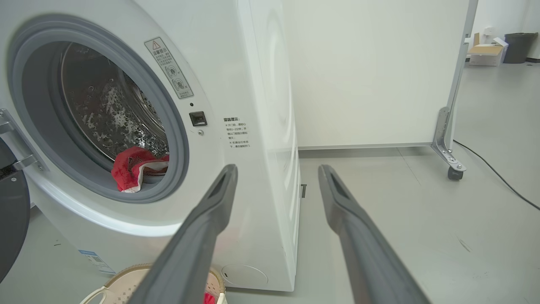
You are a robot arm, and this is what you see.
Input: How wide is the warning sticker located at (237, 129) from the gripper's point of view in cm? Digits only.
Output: 2.8
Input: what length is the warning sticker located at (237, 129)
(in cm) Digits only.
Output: 3.9
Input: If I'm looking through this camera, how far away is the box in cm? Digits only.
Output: 192.1
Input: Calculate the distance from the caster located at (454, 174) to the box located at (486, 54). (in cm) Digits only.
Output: 222.9
